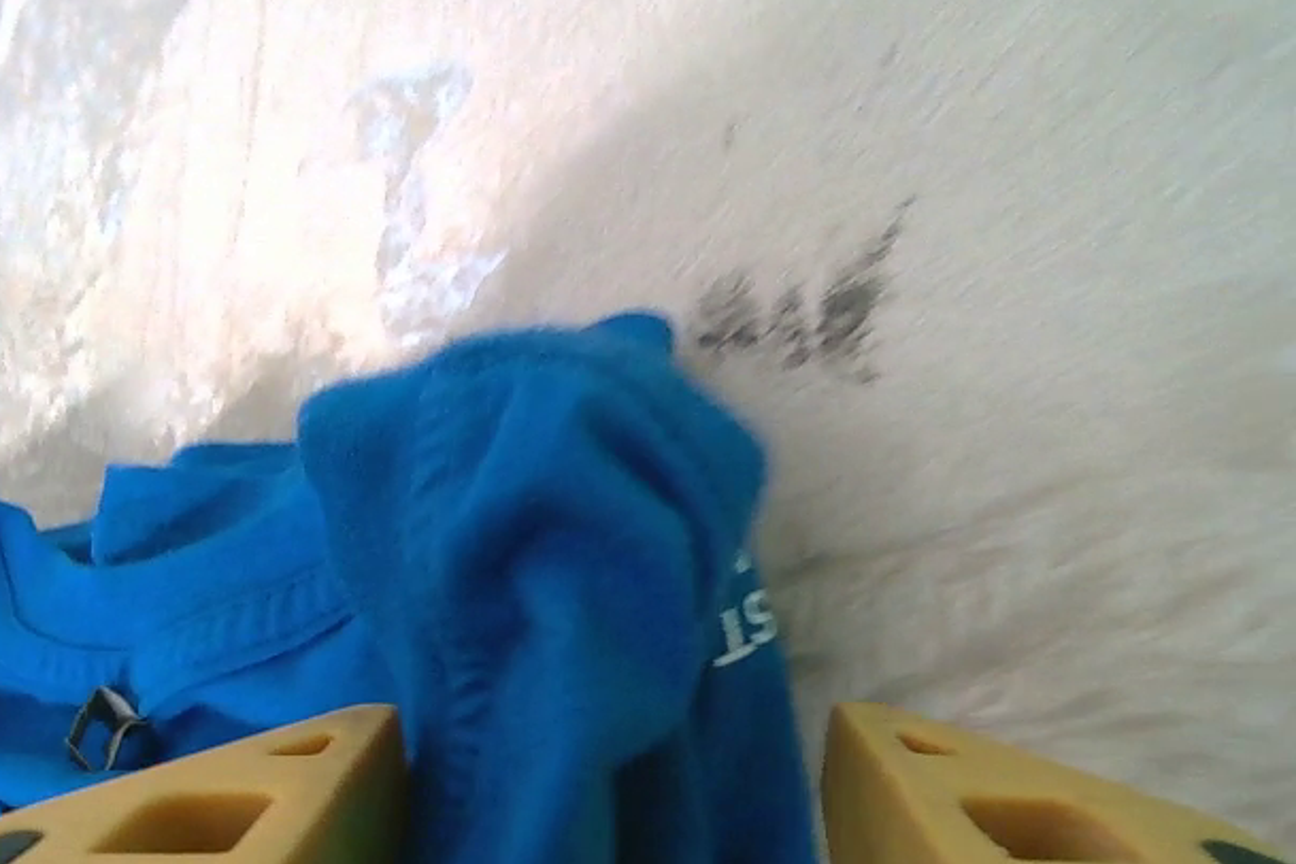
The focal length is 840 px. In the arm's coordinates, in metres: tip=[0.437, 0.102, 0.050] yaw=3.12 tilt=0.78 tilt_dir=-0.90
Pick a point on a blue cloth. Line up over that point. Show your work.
Blue cloth: at (490, 543)
Where the gripper would land: (616, 744)
Gap right in the picture ≈ -0.006 m
Gap up in the picture ≈ 0.022 m
Picture right, in the arm's axes = (cos(yaw), sin(yaw)) = (cos(3.12), sin(3.12)) = (-1.000, 0.022)
Picture up, in the arm's axes = (-sin(yaw), cos(yaw)) = (-0.022, -1.000)
Move = gap right × picture right + gap up × picture up = -0.006 × (-1.000, 0.022) + 0.022 × (-0.022, -1.000) = (0.006, -0.022) m
New position = tip + move = (0.437, 0.102) + (0.006, -0.022) = (0.443, 0.080) m
Length of the move = √(0.006² + (-0.022)²) = 0.023 m
Lined up already (within 0.02 m)? 0.023 ≥ 0.02, so no
